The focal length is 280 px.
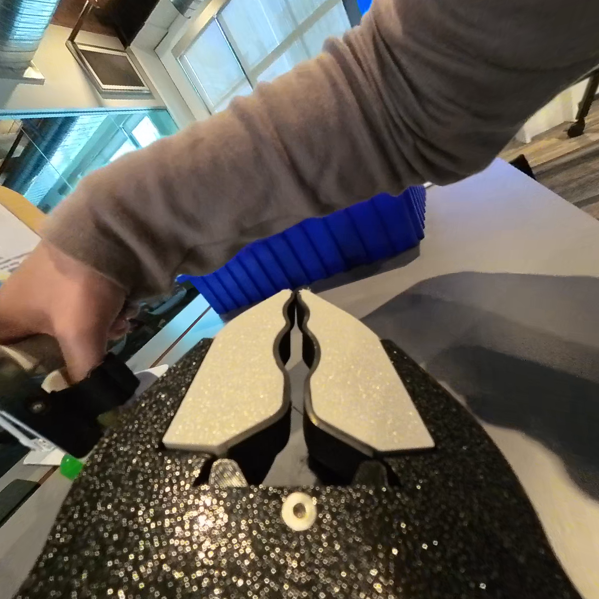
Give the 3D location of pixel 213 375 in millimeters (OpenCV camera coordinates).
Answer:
(-25, 22, 80)

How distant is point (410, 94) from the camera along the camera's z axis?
168 millimetres

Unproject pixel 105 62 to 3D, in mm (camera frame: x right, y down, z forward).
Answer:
(-2130, -2561, 3228)

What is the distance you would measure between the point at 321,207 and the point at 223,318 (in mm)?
379

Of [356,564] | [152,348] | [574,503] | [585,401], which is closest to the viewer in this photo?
[356,564]

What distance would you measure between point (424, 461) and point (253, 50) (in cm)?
472.3

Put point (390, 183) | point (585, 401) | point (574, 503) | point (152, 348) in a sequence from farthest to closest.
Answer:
1. point (152, 348)
2. point (390, 183)
3. point (585, 401)
4. point (574, 503)

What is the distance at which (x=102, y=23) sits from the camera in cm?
338.6

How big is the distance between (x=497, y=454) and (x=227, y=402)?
0.209ft

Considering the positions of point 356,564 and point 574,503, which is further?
point 574,503

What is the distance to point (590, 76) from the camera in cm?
211.8

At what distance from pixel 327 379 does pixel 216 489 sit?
0.129 feet

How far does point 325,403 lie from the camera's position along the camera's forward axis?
7.3 cm

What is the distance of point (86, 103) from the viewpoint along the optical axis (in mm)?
2953

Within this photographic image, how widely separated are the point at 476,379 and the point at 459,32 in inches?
6.86

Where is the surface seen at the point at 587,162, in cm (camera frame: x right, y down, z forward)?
(190.6, -89.2, 196.9)

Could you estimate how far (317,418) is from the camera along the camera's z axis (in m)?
0.069

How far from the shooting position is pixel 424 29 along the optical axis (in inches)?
5.85

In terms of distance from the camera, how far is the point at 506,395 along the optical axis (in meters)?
0.149

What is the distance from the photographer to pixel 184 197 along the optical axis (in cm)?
16.2

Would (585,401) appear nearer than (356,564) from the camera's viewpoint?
No

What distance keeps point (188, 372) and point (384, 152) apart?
18.0cm

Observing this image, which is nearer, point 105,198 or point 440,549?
point 440,549
